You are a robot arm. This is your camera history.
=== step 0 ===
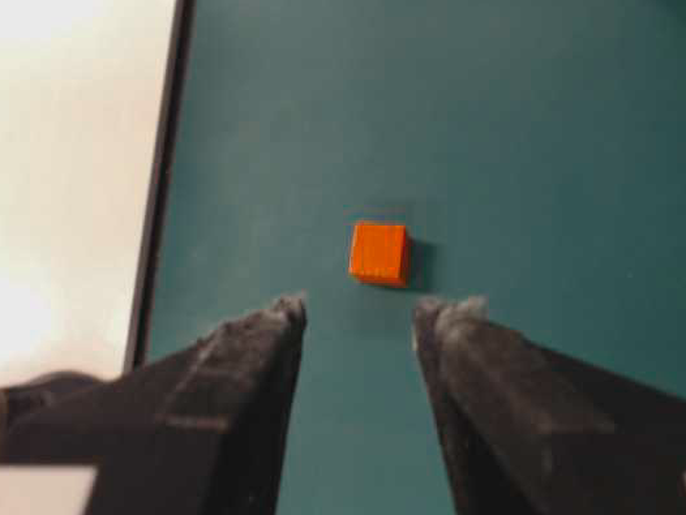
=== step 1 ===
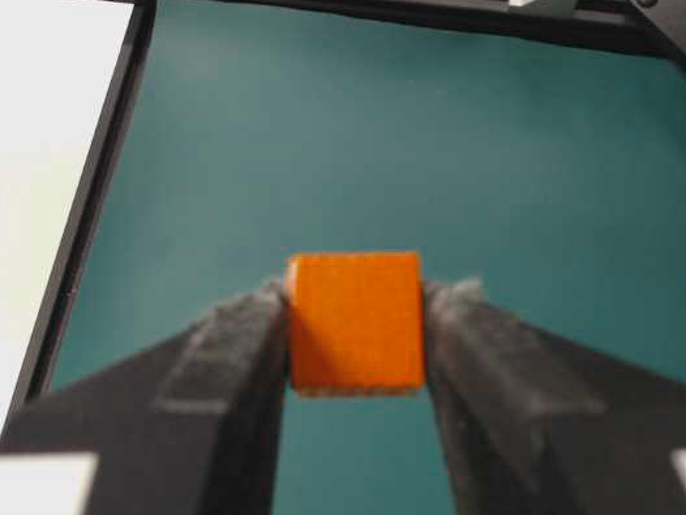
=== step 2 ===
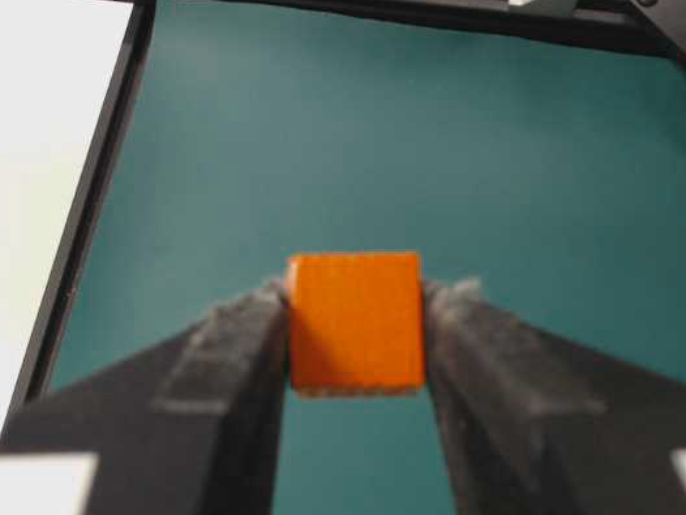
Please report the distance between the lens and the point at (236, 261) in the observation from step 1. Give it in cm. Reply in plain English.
The point at (236, 261) in the observation from step 1 lies at roughly 34.5 centimetres from the camera.
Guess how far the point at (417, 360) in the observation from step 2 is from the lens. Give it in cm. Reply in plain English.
In camera coordinates, the point at (417, 360) in the observation from step 2 has a depth of 13.6 centimetres.
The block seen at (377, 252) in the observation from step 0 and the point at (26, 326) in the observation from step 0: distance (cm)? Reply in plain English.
From the block seen at (377, 252) in the observation from step 0 to the point at (26, 326) in the observation from step 0 it is 20.1 centimetres.
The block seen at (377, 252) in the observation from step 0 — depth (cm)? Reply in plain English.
Along the camera's viewing axis, the block seen at (377, 252) in the observation from step 0 is 39.9 centimetres out.
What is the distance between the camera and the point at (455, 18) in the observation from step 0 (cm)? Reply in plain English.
From the lens, the point at (455, 18) in the observation from step 0 is about 43.1 centimetres away.
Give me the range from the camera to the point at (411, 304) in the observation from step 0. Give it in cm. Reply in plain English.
The scene depth at the point at (411, 304) in the observation from step 0 is 41.4 centimetres.
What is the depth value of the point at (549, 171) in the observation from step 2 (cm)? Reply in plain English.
The point at (549, 171) in the observation from step 2 lies at roughly 35.4 centimetres from the camera.
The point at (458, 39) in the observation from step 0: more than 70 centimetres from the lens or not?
no
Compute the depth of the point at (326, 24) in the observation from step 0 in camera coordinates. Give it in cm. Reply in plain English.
The z-distance from the camera to the point at (326, 24) in the observation from step 0 is 44.6 centimetres.
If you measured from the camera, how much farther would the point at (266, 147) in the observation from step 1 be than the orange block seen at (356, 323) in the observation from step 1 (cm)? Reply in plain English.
The offset in depth of the point at (266, 147) in the observation from step 1 relative to the orange block seen at (356, 323) in the observation from step 1 is 22.4 centimetres.
